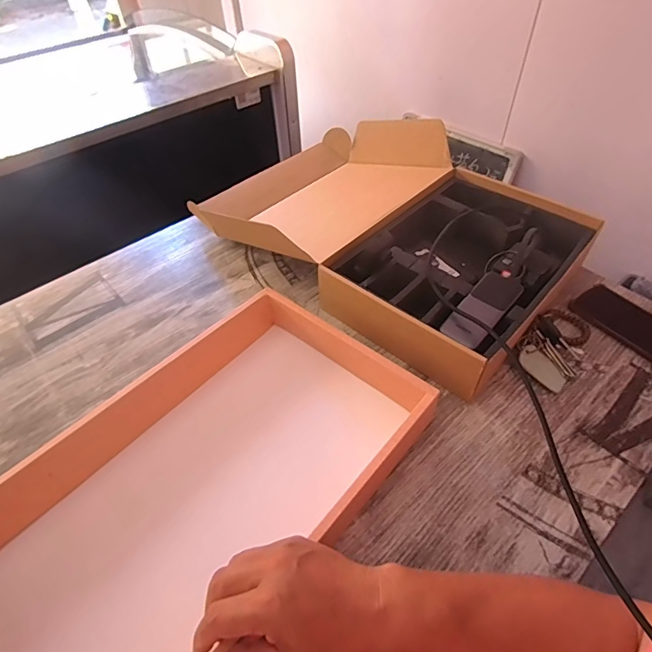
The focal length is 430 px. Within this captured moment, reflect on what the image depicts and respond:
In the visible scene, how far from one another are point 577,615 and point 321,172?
80.0 cm

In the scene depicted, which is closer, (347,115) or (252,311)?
(252,311)

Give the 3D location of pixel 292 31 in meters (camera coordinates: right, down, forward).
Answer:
(-0.135, -1.193, 1.755)

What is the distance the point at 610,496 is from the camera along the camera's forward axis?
0.461 metres

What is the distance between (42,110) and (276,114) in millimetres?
1253

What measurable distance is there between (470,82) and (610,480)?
49.35 inches

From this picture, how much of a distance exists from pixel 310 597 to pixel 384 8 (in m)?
1.648

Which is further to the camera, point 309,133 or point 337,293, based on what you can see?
point 309,133

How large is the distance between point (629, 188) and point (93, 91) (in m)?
2.174

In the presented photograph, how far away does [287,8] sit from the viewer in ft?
5.645

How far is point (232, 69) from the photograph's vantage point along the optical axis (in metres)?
1.241

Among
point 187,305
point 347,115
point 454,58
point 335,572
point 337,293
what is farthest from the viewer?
point 347,115

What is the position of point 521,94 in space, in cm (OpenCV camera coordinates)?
(56.3, -66.5, 124.9)

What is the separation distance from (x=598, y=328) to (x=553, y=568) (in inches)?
13.70

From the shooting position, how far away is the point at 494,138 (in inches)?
53.59

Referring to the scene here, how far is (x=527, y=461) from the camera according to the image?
490mm

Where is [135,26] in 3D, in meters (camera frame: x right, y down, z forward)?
(-0.763, -1.200, 1.739)

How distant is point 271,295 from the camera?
23.58 inches

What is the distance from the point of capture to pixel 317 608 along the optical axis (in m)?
0.305

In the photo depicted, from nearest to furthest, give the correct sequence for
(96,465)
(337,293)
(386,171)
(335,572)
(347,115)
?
(335,572) → (96,465) → (337,293) → (386,171) → (347,115)

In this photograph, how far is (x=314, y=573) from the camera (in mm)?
323

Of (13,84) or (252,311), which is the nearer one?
(252,311)

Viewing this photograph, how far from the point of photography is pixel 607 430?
20.23 inches
